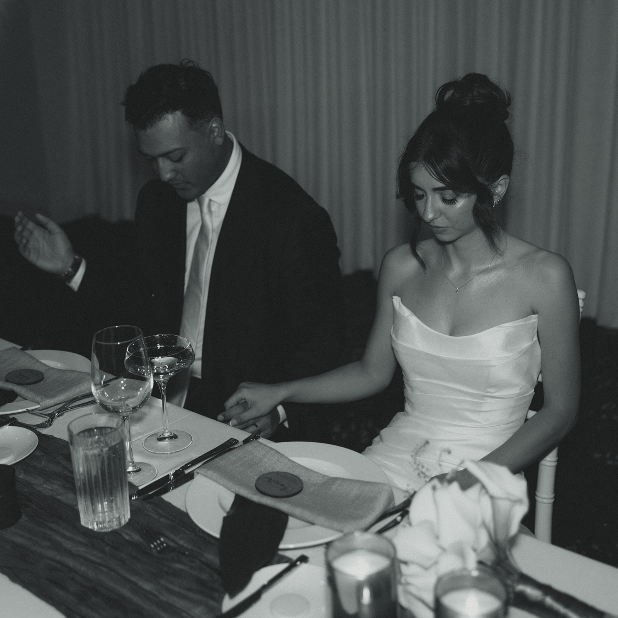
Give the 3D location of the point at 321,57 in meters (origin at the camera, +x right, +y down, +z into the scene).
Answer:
(0.10, -1.92, 5.37)

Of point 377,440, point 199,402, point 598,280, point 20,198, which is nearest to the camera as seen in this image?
point 377,440

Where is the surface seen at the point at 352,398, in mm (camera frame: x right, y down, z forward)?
(122, 253, 1985)

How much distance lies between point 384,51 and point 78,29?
11.4 feet

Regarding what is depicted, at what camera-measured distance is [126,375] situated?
4.31ft

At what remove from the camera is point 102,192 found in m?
7.38

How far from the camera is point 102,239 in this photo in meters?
6.86

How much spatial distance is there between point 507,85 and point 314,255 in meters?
2.85

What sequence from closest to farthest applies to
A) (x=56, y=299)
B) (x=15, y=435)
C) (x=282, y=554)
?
(x=282, y=554)
(x=15, y=435)
(x=56, y=299)

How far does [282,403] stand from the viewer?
1914 mm

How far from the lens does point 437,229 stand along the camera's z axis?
1.81 meters

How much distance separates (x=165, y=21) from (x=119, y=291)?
4449 millimetres

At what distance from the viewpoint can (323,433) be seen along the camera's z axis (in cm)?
218

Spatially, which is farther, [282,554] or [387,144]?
[387,144]

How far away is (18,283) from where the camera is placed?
18.2ft

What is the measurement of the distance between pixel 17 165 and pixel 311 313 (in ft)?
18.5

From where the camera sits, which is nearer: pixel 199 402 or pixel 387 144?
pixel 199 402

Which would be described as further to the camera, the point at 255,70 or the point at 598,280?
the point at 255,70

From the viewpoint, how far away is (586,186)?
4469 millimetres

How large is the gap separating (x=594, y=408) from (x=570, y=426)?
1.93m

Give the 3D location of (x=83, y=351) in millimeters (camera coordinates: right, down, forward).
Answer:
(-1409, 264, 4410)

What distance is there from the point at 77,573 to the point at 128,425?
37cm

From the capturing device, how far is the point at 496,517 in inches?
29.0
